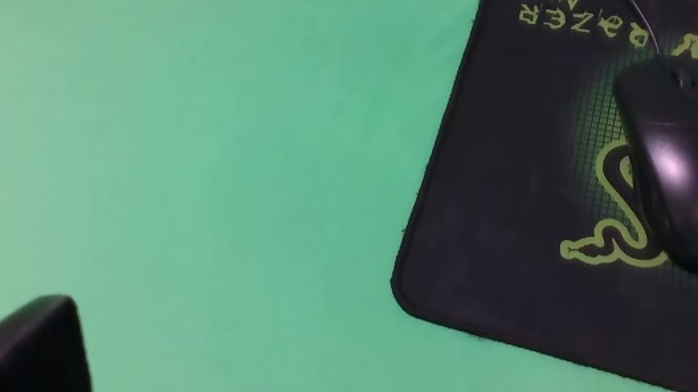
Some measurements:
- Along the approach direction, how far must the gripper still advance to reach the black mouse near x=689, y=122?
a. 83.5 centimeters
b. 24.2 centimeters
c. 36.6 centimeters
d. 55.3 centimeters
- b
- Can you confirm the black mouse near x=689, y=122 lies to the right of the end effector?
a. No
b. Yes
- b
